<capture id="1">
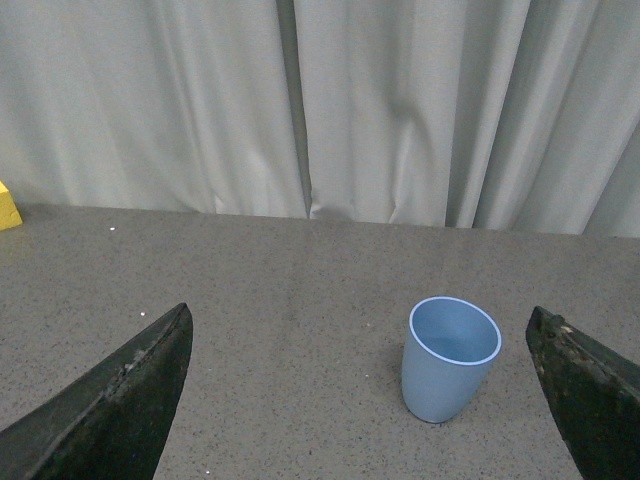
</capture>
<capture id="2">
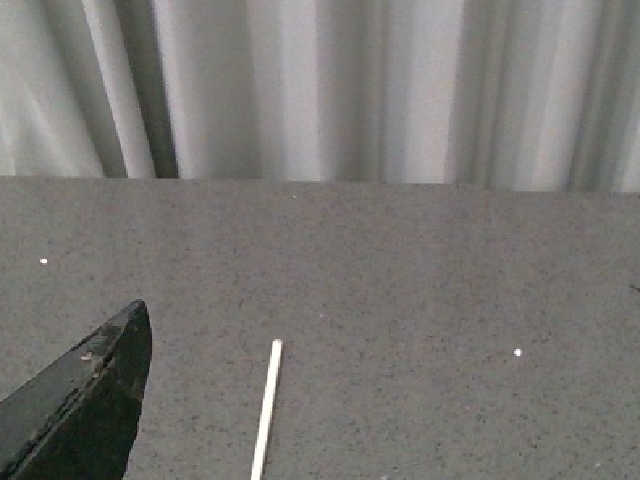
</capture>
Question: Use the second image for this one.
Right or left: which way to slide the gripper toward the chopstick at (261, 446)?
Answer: left

